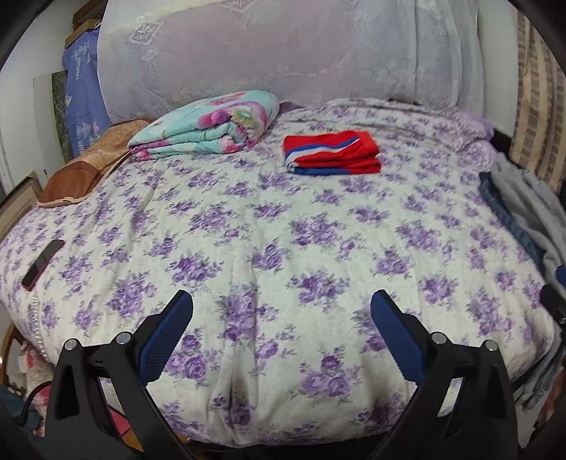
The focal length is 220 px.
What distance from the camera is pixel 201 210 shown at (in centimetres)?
34.1

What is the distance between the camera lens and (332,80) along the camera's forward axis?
0.71 metres

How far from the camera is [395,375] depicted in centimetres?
14.5

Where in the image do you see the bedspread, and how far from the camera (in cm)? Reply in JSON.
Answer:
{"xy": [283, 226], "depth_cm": 31.6}

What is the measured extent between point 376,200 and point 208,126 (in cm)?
46.5

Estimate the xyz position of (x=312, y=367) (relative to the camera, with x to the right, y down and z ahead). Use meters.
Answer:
(0.027, 0.118, 0.164)

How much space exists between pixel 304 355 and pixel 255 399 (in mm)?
60

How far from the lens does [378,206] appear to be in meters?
0.35

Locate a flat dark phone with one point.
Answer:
(43,264)

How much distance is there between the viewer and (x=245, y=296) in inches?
8.58

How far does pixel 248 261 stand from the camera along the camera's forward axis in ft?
0.83

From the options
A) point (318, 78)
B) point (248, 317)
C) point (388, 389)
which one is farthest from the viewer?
point (318, 78)

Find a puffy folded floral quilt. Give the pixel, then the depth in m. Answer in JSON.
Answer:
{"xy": [209, 127], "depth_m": 0.529}

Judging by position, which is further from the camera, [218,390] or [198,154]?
[198,154]

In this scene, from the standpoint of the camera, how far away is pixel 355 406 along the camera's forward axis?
0.430 feet

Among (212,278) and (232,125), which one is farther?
(232,125)

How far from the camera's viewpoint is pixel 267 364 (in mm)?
167

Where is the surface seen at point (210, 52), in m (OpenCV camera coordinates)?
(-0.299, -0.763, 0.649)

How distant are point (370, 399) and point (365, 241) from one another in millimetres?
203

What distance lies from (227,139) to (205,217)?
0.987 ft
